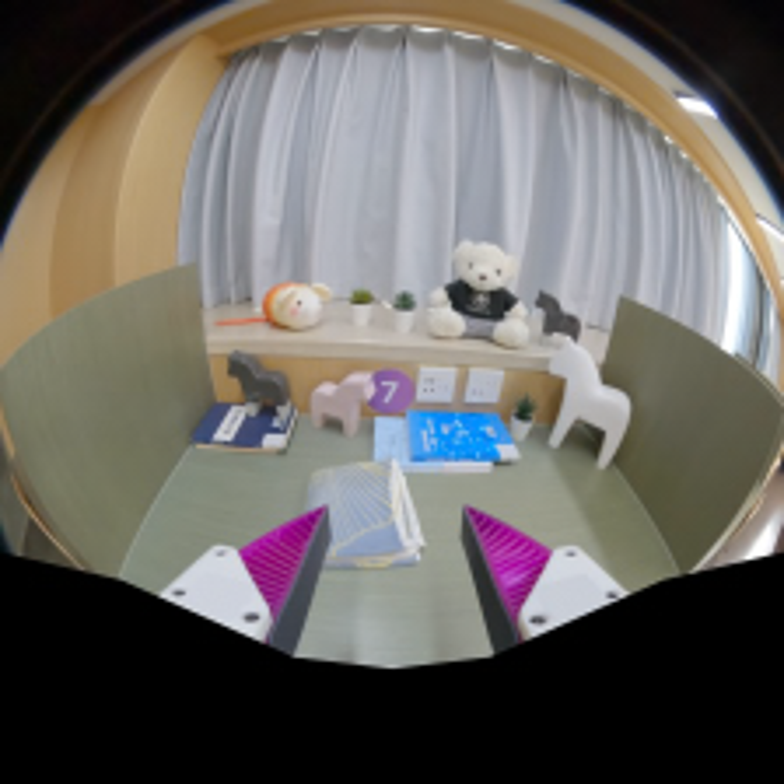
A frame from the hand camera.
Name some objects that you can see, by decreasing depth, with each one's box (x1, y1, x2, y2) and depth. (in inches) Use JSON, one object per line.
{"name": "small potted plant", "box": [350, 287, 374, 326], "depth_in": 29.8}
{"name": "small potted plant", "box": [392, 290, 416, 332], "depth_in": 28.6}
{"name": "purple round sign", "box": [368, 368, 416, 413], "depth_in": 28.2}
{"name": "white wall socket", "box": [466, 368, 504, 402], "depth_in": 28.0}
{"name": "white wall socket", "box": [416, 368, 455, 402], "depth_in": 27.8}
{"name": "dark gray horse figurine", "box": [536, 290, 581, 343], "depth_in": 27.7}
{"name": "small potted plant", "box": [511, 392, 536, 441], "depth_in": 27.5}
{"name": "white teddy bear", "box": [427, 242, 528, 350], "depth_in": 27.5}
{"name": "blue book", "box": [374, 416, 494, 472], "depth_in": 27.1}
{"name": "orange and white plush toy", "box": [217, 284, 332, 329], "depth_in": 26.2}
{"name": "blue book", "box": [406, 410, 518, 462], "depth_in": 26.2}
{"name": "pink horse figurine", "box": [312, 371, 374, 438], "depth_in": 25.4}
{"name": "dark blue book", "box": [192, 402, 298, 452], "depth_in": 24.8}
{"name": "dark gray horse figurine", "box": [228, 350, 290, 413], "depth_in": 24.7}
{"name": "white horse figurine", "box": [550, 336, 630, 469], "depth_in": 23.2}
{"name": "folded light blue cloth", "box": [304, 462, 424, 567], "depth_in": 18.6}

